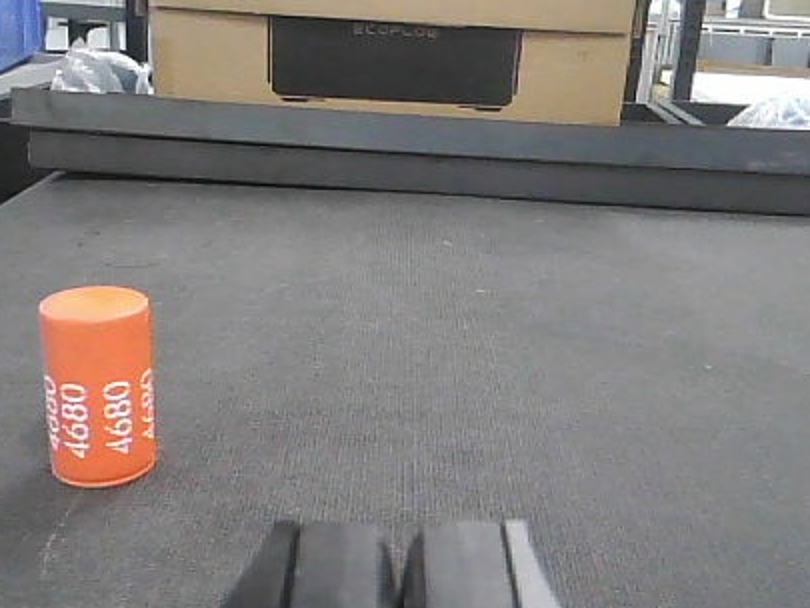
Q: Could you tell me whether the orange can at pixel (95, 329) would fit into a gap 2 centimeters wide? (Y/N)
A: N
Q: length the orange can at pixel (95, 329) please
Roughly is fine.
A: Roughly 9 centimeters.
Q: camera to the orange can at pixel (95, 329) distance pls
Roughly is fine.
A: Roughly 40 centimeters from the viewpoint.
